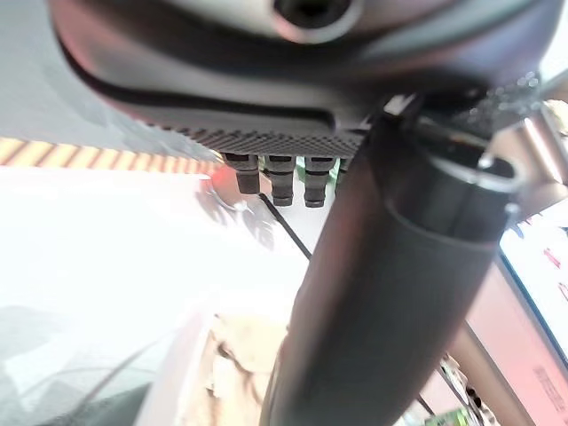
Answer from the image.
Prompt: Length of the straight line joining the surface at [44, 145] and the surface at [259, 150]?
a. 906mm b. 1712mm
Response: a.

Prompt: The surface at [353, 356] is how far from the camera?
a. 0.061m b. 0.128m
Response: a.

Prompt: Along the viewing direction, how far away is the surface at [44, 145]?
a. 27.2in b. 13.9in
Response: a.

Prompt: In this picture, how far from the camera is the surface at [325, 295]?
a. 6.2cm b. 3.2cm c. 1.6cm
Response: a.

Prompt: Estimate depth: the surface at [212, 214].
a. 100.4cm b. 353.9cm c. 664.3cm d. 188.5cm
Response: a.

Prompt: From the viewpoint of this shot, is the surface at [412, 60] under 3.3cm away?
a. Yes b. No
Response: b.

